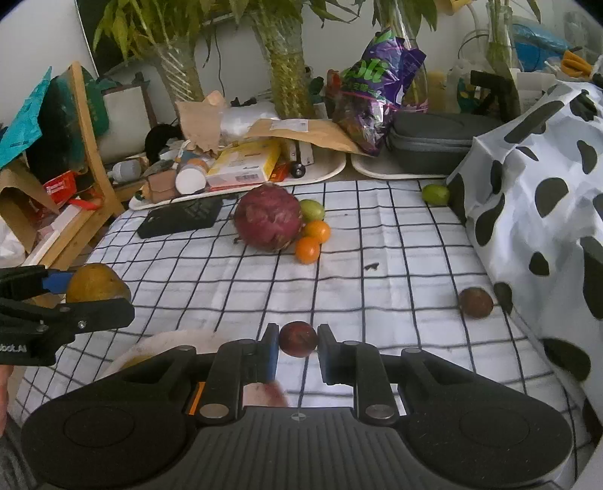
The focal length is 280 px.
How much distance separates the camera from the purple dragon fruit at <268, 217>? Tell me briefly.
Somewhere near 11 in.

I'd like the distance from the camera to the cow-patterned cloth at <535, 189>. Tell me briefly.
Roughly 8 in.

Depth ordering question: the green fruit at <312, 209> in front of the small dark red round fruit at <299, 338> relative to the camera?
No

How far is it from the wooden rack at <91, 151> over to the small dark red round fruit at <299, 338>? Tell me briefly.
About 38 in, straight-line.

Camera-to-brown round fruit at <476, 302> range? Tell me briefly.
8 in or so.

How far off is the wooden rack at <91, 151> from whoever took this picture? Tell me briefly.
27 in from the camera.

